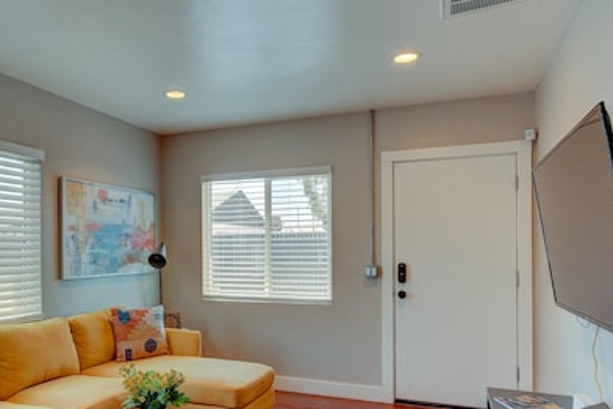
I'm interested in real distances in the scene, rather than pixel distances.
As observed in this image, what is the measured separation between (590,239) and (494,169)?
2.29 meters

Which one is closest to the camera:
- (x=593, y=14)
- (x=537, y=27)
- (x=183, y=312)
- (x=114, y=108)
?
(x=593, y=14)

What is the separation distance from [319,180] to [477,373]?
6.68 feet

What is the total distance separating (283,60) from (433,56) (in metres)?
0.92

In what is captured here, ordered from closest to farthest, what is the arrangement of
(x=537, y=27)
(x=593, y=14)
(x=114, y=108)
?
1. (x=593, y=14)
2. (x=537, y=27)
3. (x=114, y=108)

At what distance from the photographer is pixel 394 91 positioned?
12.7ft

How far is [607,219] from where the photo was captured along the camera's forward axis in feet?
5.51

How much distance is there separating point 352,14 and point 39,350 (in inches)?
105

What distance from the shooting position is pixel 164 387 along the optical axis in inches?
77.1

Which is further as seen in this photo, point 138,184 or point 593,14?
point 138,184

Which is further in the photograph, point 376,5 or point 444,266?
point 444,266

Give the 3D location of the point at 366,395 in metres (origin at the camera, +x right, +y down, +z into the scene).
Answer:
(0.50, 1.64, 4.16)

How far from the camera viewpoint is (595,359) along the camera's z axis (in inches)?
90.4

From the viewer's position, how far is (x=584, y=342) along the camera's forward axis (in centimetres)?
250

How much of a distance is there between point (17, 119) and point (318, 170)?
244 cm

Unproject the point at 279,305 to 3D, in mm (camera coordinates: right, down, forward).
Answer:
(-262, 931, 4456)

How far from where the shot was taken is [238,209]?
4.67 meters

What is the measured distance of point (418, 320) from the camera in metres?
4.13

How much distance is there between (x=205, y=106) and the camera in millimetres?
4052

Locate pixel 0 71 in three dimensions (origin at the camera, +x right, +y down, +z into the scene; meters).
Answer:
(-2.00, -0.88, 3.04)

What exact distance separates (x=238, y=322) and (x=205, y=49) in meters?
2.62

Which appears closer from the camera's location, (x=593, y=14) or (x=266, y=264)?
(x=593, y=14)

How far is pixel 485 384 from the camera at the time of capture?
13.0 ft
